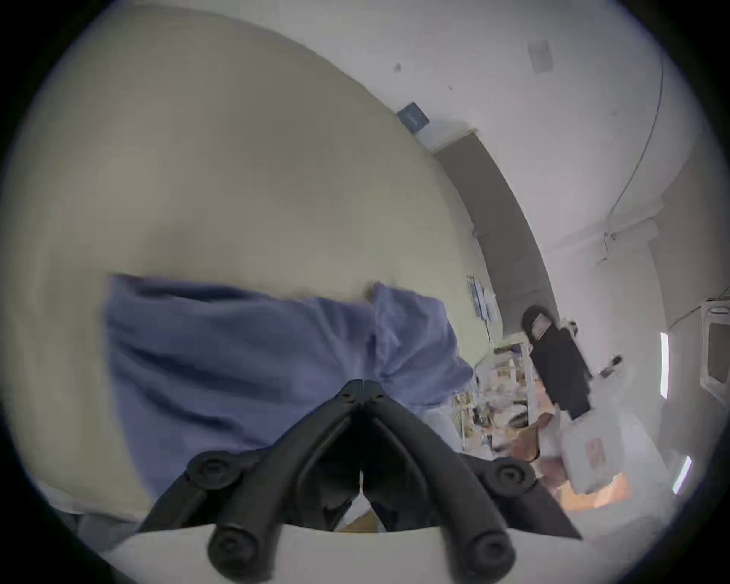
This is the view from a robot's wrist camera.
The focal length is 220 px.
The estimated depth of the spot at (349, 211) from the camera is 298 millimetres.
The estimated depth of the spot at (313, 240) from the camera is 231 millimetres.
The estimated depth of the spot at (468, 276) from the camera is 700 millimetres.
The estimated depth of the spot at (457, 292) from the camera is 565 millimetres.
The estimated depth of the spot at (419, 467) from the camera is 50 millimetres.
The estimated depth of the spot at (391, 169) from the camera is 475 millimetres.
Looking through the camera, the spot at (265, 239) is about 186 millimetres away.
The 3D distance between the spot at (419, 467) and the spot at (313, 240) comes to 226 millimetres.
